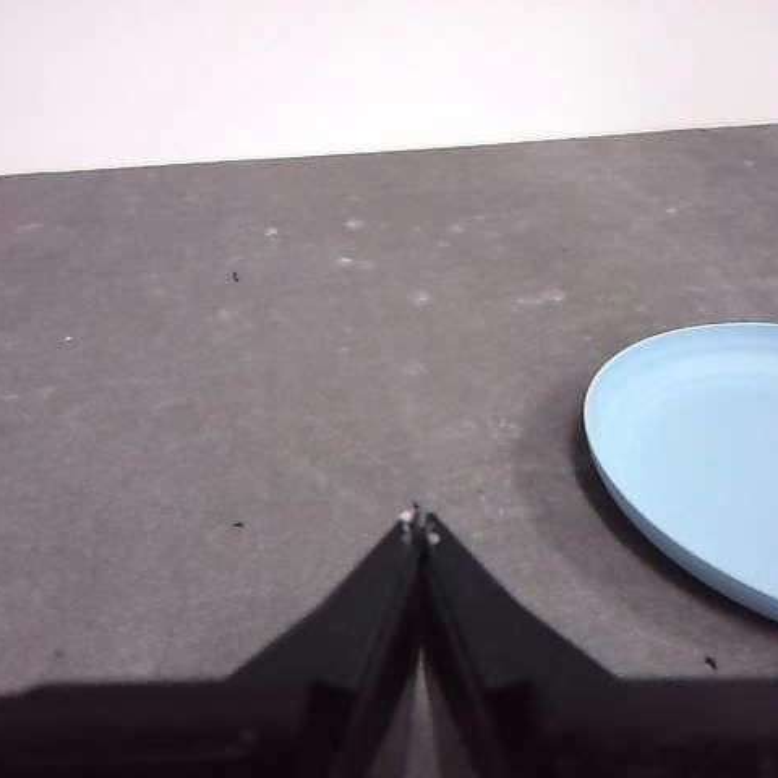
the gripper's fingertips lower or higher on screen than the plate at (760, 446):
lower
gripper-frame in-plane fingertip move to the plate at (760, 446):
right 15.3 cm, down 6.9 cm
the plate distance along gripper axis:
19.8 cm
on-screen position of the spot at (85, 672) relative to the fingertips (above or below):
below
